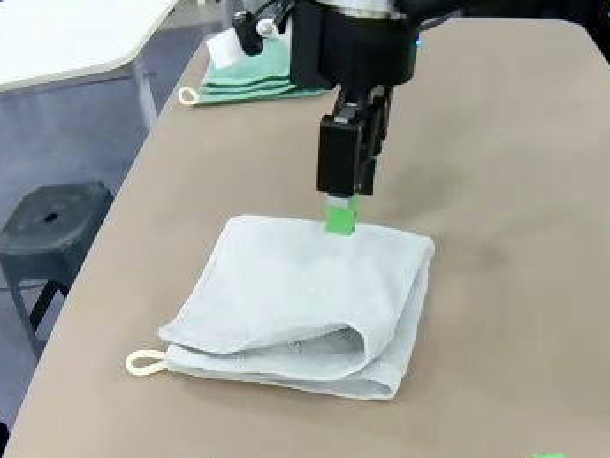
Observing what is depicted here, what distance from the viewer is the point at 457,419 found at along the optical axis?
1.352 feet

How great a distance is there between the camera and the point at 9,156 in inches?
105.42

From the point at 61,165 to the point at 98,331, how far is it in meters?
2.21

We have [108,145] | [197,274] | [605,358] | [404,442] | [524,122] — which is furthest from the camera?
[108,145]

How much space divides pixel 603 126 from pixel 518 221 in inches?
8.84

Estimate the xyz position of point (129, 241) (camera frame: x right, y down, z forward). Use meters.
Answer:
(-0.171, 0.009, 0.613)

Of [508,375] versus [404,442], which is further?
[508,375]

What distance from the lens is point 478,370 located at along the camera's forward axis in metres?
0.44

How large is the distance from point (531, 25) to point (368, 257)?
59.1cm

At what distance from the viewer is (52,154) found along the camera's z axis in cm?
261.9

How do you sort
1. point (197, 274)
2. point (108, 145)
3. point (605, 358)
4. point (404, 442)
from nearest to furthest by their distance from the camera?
1. point (404, 442)
2. point (605, 358)
3. point (197, 274)
4. point (108, 145)

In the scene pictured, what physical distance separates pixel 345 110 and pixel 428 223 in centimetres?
16.9

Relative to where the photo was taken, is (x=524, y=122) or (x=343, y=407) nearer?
(x=343, y=407)

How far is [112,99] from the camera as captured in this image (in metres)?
2.94

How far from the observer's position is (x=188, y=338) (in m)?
0.50

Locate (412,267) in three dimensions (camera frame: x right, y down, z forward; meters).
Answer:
(0.090, 0.032, 0.533)

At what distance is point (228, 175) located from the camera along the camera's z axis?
0.68 metres

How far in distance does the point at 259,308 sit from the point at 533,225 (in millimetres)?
258

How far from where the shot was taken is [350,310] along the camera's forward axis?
1.650ft

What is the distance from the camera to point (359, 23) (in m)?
0.43

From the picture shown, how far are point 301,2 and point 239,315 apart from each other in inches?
9.73

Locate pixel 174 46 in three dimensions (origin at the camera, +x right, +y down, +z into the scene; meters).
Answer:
(-0.713, -0.989, 3.347)
